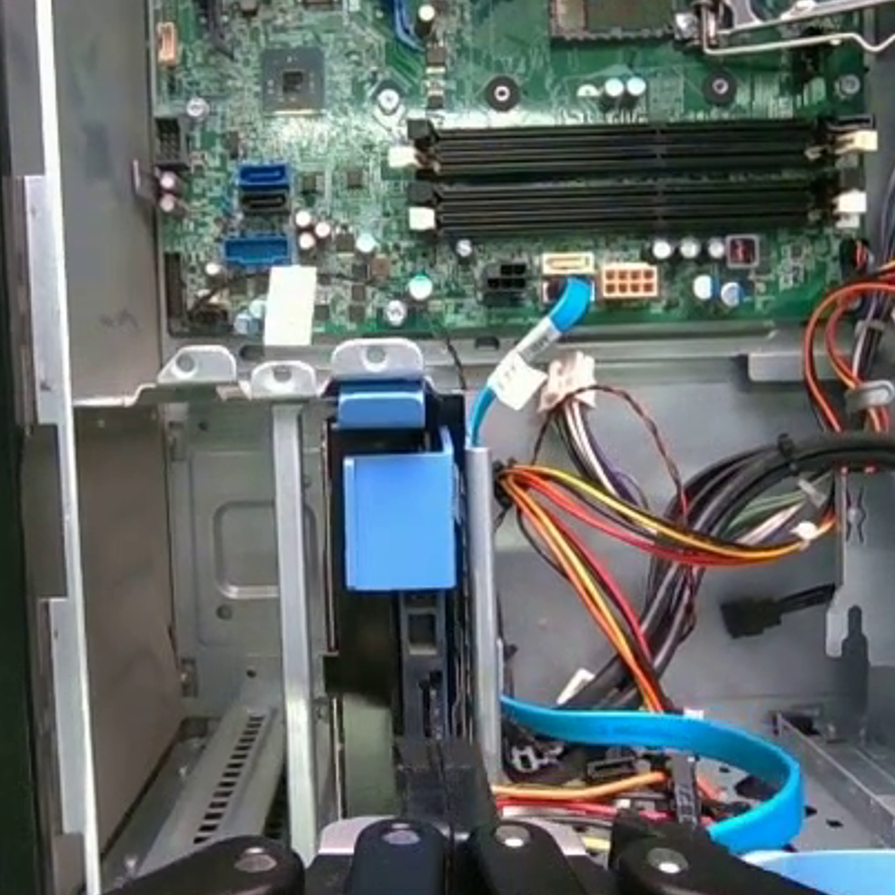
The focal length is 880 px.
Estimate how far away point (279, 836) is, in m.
0.23
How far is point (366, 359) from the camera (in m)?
0.17
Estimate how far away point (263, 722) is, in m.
0.30
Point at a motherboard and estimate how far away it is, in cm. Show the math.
Position in the image: (450, 101)
Opposite edges: (156, 113), (860, 113)
Size in pixels = 860 - 156 = 704 px
Physical size ~ 24.2 cm
Depth = focal length * physical size / size in pixels = 880 * 24.2 / 704 = 30.2 cm
